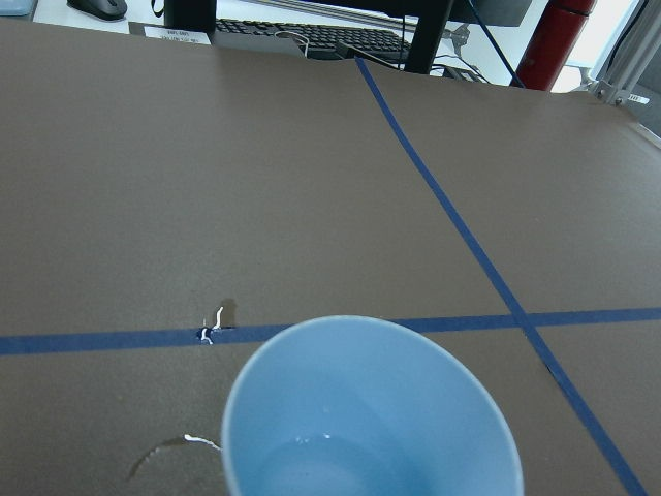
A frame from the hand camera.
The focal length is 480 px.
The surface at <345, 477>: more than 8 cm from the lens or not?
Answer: Yes
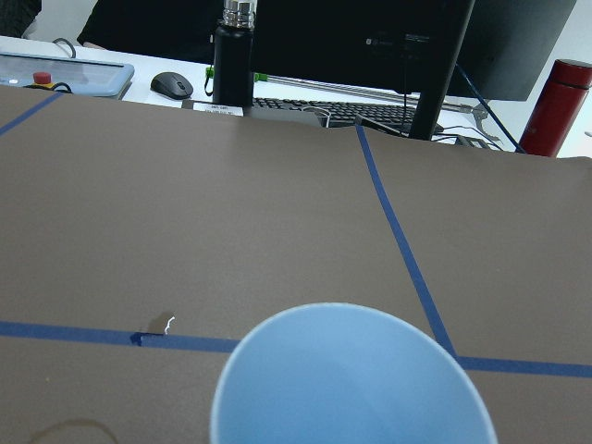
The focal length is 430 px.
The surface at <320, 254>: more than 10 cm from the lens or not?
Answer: Yes
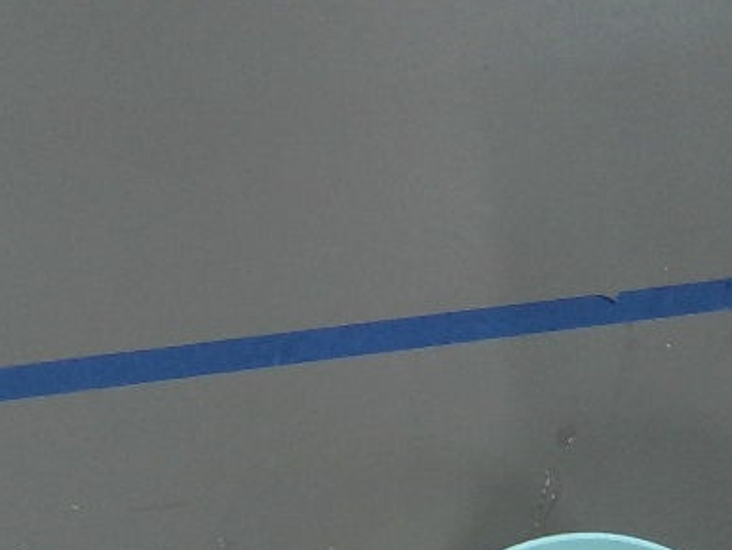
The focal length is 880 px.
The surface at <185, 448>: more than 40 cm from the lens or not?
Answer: No
